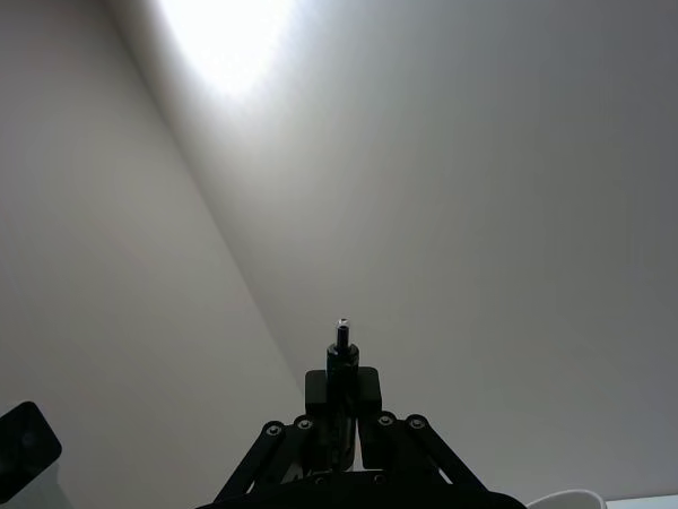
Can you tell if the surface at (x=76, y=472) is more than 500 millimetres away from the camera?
Yes
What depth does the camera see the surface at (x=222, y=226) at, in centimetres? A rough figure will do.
Close to 110 centimetres.
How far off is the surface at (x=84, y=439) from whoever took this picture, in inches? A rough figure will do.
Looks like 30 inches.
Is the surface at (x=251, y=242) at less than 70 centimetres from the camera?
No
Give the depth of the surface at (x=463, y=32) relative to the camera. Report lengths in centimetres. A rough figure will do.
The depth is 48 centimetres.
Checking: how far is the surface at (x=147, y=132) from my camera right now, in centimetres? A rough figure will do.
That's 108 centimetres.
